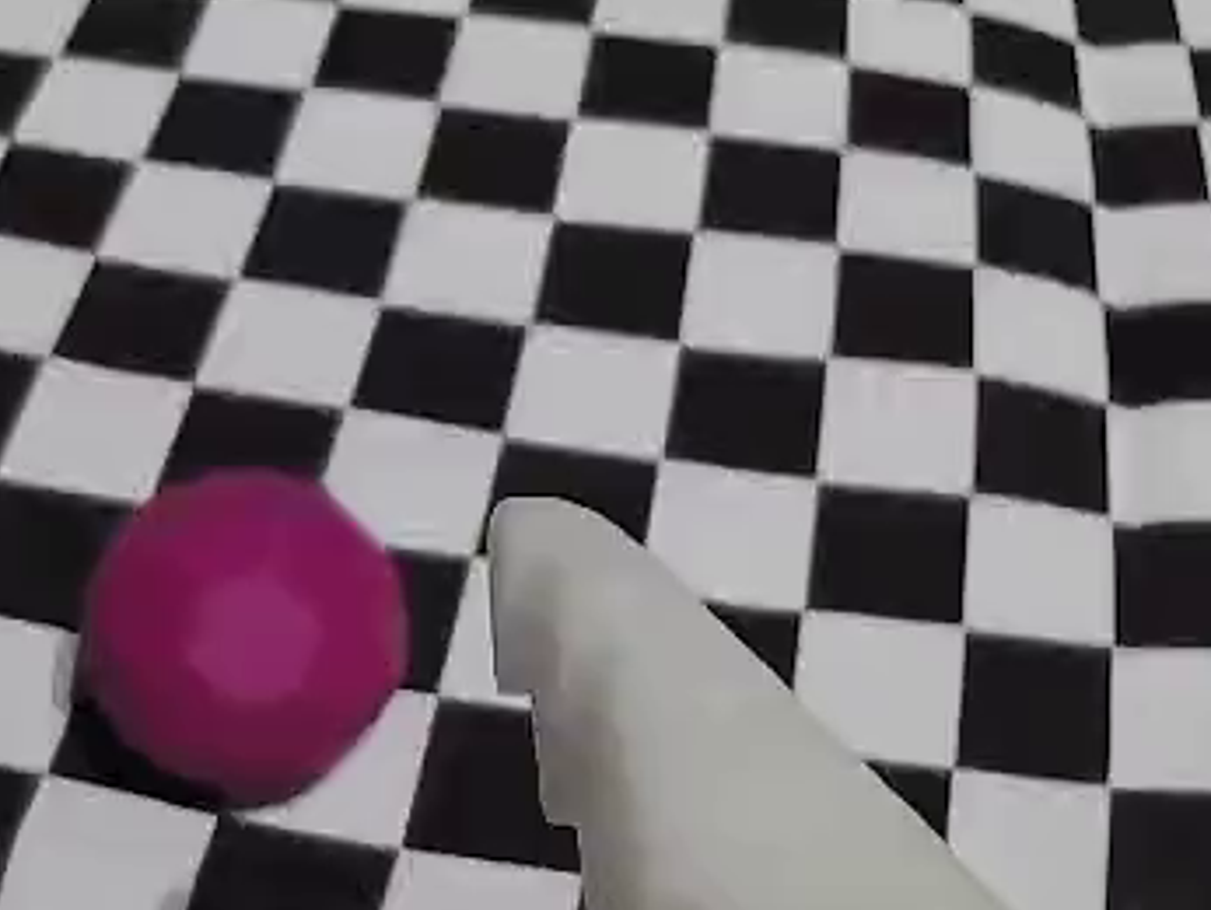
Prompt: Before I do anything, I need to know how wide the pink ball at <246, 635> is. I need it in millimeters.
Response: roughly 32 mm

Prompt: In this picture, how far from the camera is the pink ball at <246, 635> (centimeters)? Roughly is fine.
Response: roughly 18 cm

